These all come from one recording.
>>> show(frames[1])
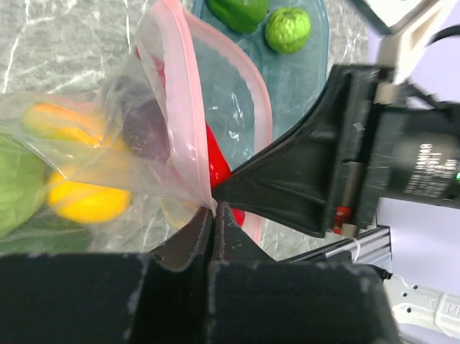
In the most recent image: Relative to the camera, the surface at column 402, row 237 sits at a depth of 28.6 in.
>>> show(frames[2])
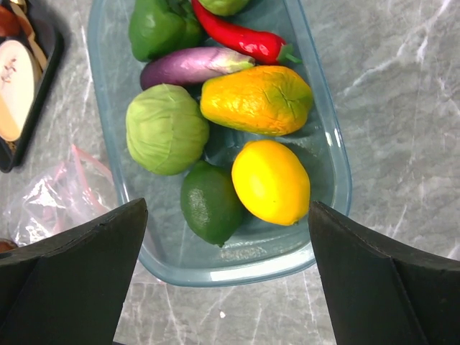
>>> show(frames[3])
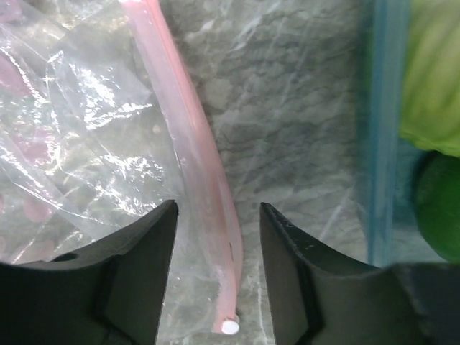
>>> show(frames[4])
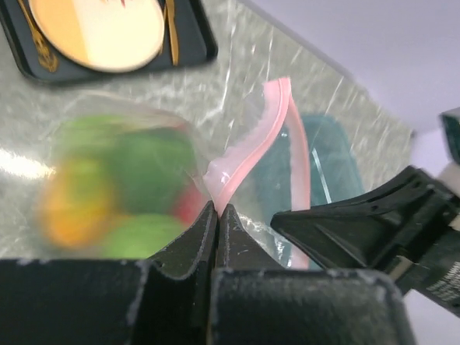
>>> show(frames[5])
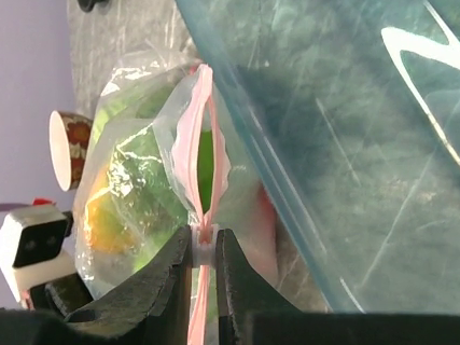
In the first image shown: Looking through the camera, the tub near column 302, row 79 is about 22.1 in away.
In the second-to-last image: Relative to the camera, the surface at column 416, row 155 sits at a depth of 37.2 in.
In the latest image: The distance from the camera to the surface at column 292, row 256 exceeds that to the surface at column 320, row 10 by 2.0 in.
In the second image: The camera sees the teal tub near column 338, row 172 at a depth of 7.9 in.
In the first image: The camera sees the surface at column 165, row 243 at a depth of 3.5 in.
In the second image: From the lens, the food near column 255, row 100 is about 9.7 in away.
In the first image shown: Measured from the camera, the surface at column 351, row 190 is 6.2 in away.
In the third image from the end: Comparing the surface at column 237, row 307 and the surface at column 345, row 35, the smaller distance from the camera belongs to the surface at column 345, row 35.
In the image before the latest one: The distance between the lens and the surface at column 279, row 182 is 25.8 in.
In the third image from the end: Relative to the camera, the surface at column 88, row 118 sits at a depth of 6.6 in.
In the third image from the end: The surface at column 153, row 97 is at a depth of 6.5 in.
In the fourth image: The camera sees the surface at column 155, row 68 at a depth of 21.7 in.
